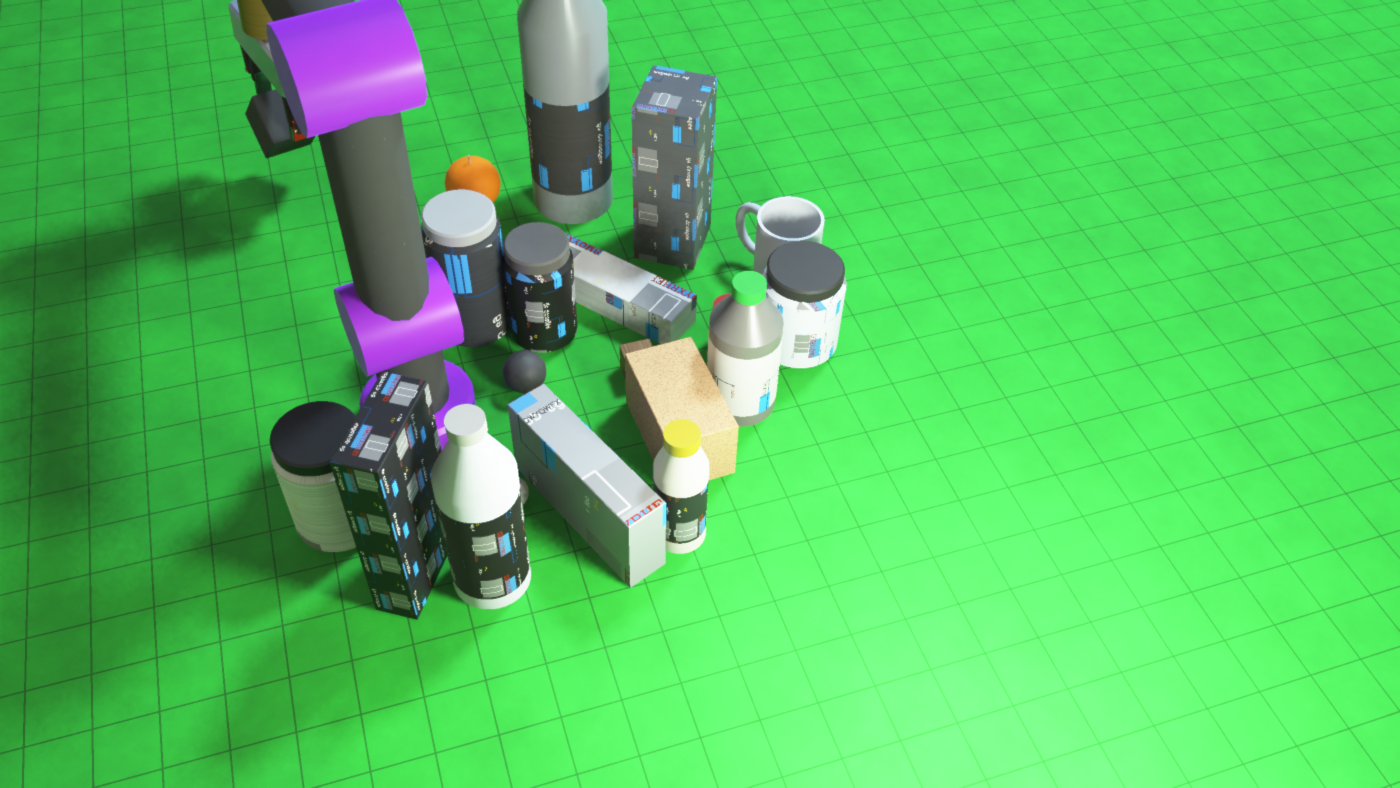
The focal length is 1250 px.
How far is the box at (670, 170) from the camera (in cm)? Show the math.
Actual size ≈ 20.5 cm
Opposite edges: (666, 264), (675, 69)
Apparent size = √((675 − 666)² + (264 − 69)²) = 195 px
Distance from the camera = focal length × actual size ÷ apparent size = 1250 × 20.5 ÷ 195 = 131.4 cm
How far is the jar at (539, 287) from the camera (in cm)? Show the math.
Actual size ≈ 12.8 cm
Opposite edges: (533, 222), (546, 351)
Apparent size = √((546 − 533)² + (351 − 222)²) = 130 px
Distance from the camera = focal length × actual size ÷ apparent size = 1250 × 12.8 ÷ 130 = 123.1 cm
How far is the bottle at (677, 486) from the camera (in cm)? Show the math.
Actual size ≈ 4.4 cm
Opposite edges: (653, 486), (707, 486)
Apparent size = 707 − 653 = 54 px
Distance from the camera = focal length × actual size ÷ apparent size = 1250 × 4.4 ÷ 54 = 101.9 cm
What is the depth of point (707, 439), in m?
1.093
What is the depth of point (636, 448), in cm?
116.2
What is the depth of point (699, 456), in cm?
101.2
